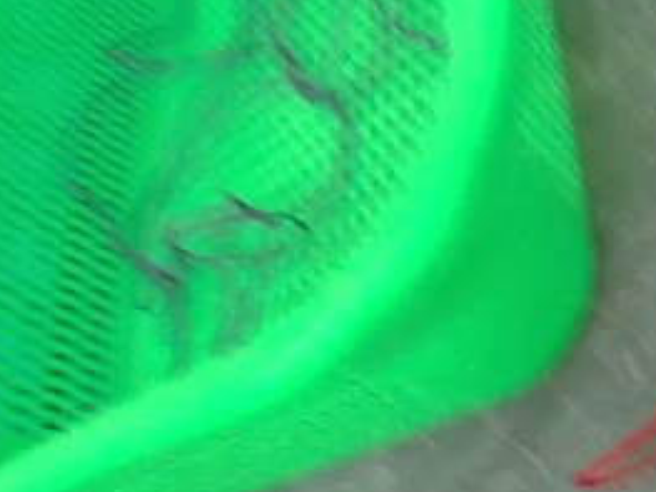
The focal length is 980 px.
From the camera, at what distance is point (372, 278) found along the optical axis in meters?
0.17

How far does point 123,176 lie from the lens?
429 mm

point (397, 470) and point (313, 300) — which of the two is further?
point (397, 470)

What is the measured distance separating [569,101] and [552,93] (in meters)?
0.03

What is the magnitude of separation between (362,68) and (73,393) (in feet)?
0.52

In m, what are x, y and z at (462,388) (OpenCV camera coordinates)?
(0.033, 0.034, 0.232)

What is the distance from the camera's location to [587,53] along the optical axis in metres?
0.29

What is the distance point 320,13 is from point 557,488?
0.764 feet

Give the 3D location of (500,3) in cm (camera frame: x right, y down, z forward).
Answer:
(3.1, -4.3, 17.5)

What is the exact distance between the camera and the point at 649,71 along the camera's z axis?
27.2 centimetres

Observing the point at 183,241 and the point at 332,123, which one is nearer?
the point at 332,123

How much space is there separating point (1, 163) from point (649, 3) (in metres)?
0.25

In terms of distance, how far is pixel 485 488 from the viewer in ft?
0.82

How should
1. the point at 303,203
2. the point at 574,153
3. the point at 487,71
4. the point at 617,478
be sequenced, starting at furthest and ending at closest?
the point at 303,203
the point at 574,153
the point at 617,478
the point at 487,71

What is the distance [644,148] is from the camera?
0.858ft

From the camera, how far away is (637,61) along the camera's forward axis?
10.91 inches

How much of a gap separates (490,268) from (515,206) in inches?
0.58

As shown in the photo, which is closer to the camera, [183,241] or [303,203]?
[303,203]

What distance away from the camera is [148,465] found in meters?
0.21

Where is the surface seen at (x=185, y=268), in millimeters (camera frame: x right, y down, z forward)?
(-54, 9, 387)

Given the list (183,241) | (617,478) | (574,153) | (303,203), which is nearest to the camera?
(617,478)

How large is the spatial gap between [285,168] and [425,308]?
187 millimetres

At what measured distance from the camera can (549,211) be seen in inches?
8.81
